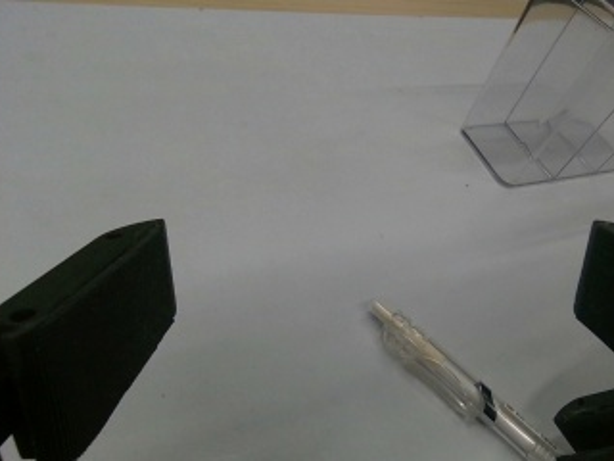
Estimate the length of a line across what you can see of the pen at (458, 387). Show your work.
Physical size ≈ 1.5 cm
Endpoints: (446, 402), (469, 374)
Apparent size = sqrt((469 - 446)^2 + (402 - 374)^2) = 36 px
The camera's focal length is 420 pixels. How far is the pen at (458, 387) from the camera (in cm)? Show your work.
Depth = focal length * physical size / apparent size = 420 * 1.5 / 36 = 17.5 cm
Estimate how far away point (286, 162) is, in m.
0.233
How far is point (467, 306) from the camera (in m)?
0.202
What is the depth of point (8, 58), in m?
0.233
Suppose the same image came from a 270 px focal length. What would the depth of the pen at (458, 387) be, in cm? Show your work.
Depth = focal length * physical size / apparent size = 270 * 1.5 / 36 = 11.2 cm
